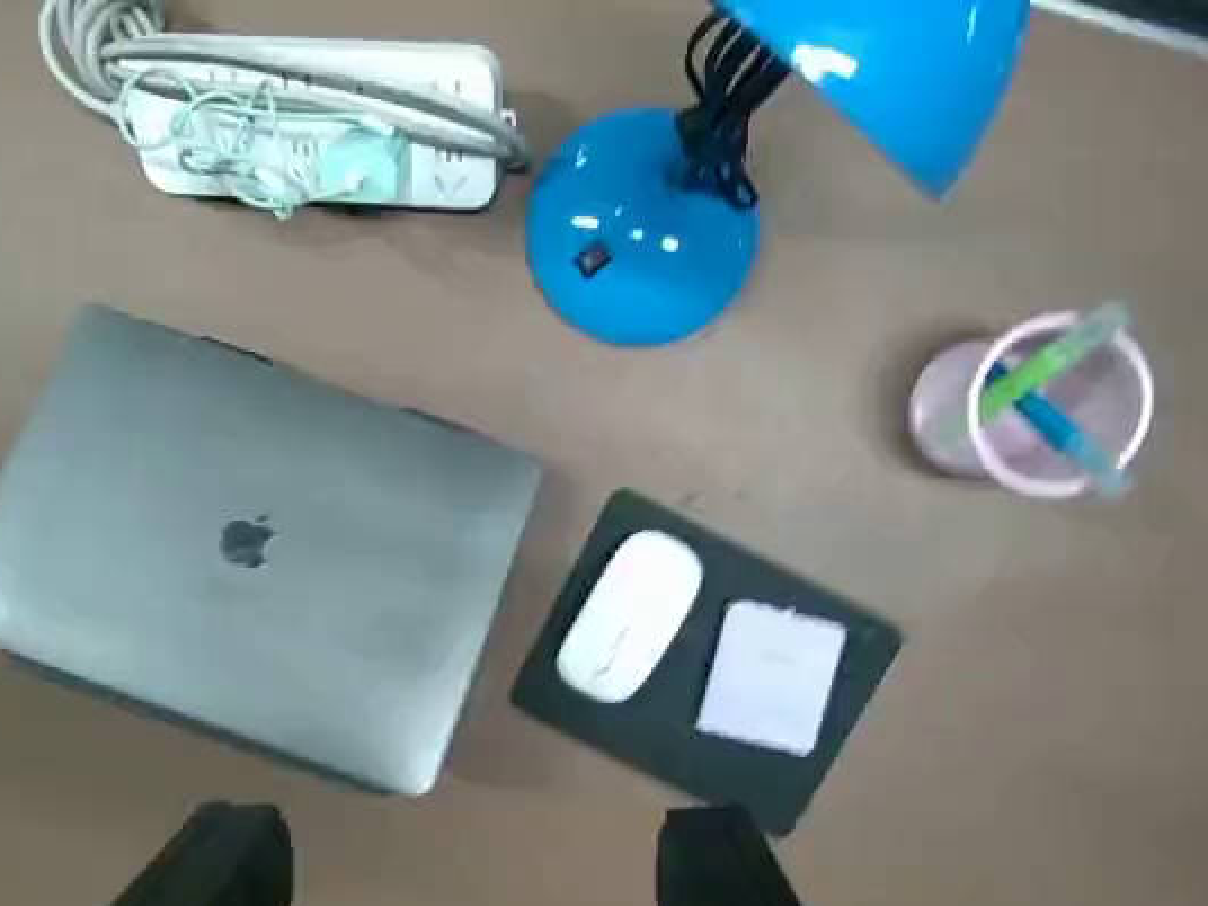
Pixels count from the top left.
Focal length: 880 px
Can the hand, opened 10 cm, get around the white mouse at (x=638, y=607)?
yes
Along whichever side is longest, how long is the white mouse at (x=638, y=607)?
~11.4 cm
Can you estimate how wide the laptop at (x=242, y=546) actually is?
~21.3 cm
What is the longest measurement of the laptop at (x=242, y=546)?
~30.0 cm
